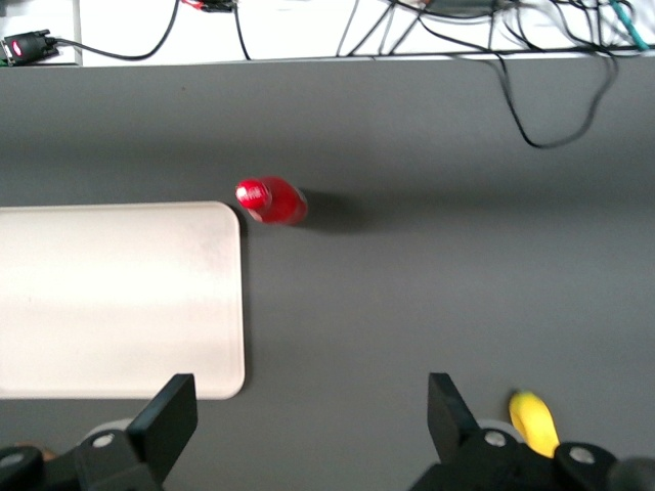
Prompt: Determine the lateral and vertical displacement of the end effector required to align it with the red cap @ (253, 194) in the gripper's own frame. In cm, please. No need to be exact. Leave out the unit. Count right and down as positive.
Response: (-6, -7)

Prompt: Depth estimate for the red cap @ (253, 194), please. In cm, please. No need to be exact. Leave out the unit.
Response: 36

